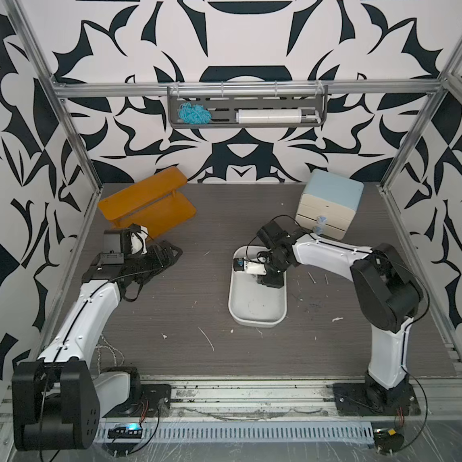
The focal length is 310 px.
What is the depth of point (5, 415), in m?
0.736
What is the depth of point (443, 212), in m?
0.945
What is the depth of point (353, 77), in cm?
93.7
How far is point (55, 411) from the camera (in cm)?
41.6
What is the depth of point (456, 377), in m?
0.792
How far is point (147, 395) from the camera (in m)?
0.751
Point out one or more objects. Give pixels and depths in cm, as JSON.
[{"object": "white perforated cable duct", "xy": [159, 433], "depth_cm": 71.1}, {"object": "blue white drawer box", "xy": [328, 204], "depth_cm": 96.8}, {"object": "teal scrunchie", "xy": [195, 114], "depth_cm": 91.9}, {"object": "white roll", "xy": [244, 116], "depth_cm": 91.6}, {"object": "small controller board", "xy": [134, 431], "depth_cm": 73.4}]
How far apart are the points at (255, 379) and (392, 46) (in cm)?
98.8
